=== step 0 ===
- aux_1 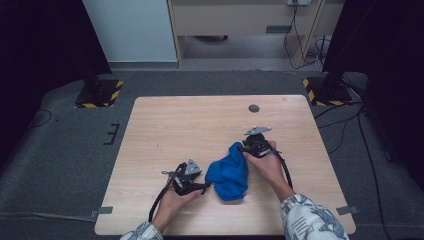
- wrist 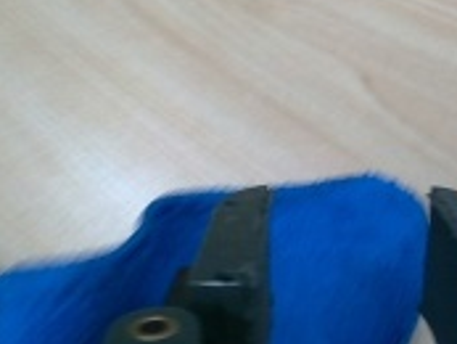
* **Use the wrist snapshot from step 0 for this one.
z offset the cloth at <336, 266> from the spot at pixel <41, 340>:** 2.1 cm
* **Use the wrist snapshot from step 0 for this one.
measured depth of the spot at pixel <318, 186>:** 15.0 cm
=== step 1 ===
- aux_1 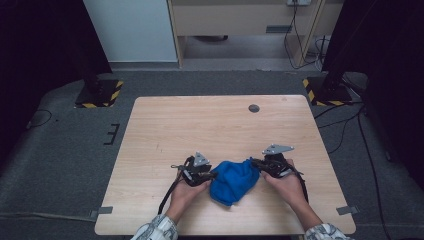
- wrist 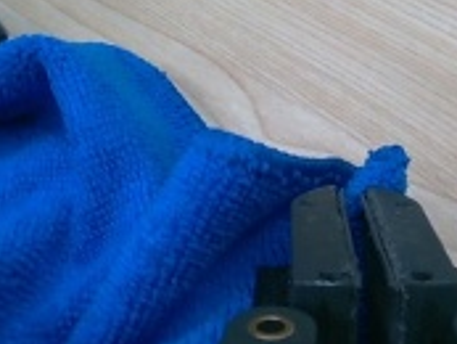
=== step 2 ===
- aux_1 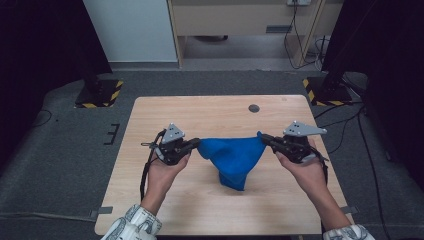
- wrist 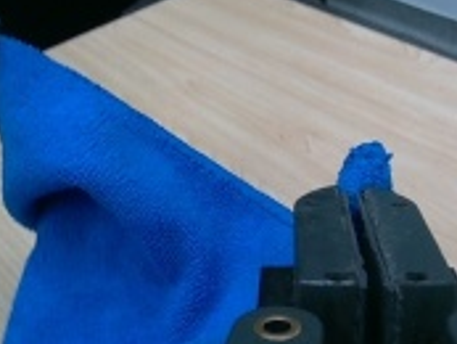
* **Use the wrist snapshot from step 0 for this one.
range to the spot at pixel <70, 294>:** 11.2 cm
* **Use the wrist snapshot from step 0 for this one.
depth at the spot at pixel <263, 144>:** 16.4 cm
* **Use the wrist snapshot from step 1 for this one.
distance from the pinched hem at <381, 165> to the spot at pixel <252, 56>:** 8.8 cm
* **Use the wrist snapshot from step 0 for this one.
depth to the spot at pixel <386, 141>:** 15.8 cm
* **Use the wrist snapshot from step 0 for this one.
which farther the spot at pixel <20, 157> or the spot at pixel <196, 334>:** the spot at pixel <20, 157>
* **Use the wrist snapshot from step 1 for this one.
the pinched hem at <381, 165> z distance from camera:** 11.7 cm
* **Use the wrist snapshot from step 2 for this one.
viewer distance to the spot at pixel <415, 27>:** 174.0 cm
